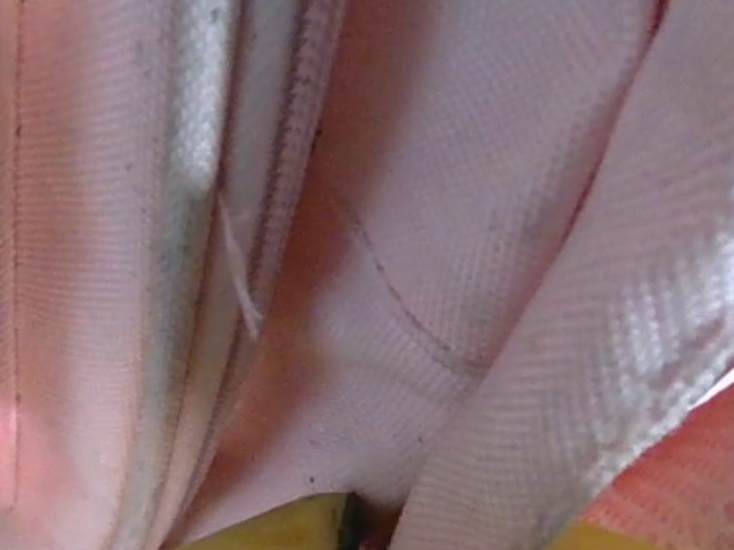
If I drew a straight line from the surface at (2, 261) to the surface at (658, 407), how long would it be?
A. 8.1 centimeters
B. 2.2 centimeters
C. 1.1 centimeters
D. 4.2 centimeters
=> A
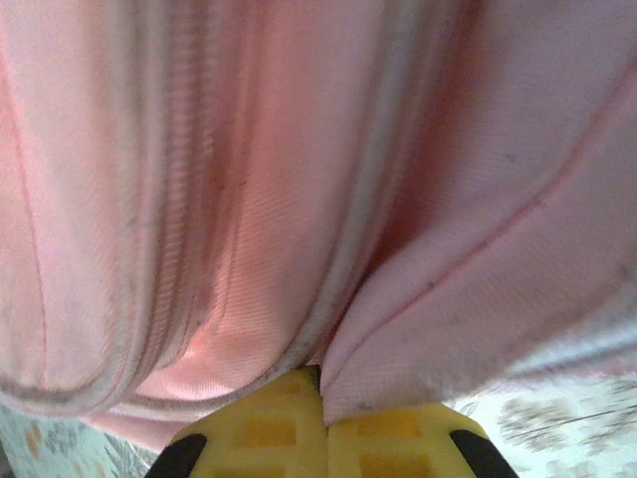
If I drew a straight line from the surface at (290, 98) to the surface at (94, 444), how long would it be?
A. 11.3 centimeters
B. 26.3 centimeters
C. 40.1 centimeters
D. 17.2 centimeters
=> C
